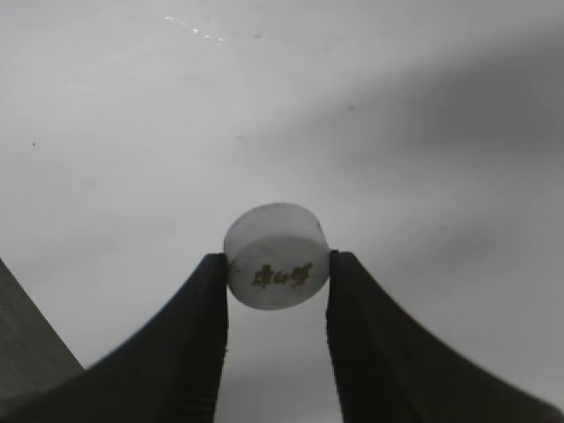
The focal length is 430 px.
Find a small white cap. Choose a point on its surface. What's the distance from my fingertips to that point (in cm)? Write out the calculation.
Where the fingertips would meet: at (279, 286), depth ≈ 12.1 cm
Small white cap: at (278, 256), depth ≈ 10.7 cm
Ahead = object depth − fingertip depth = 10.7 − 12.1 = -1.4 cm
Right of the fingertips ≈ 0.0 cm
Down from the fingertips ≈ -1.0 cm
Distance = √(ahead² + right² + down²) = √((-1.4)² + 0.0² + (-1.0)²) = 1.7 cm
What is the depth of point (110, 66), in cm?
19.2
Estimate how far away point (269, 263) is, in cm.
10.8
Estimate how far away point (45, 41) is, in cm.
19.2
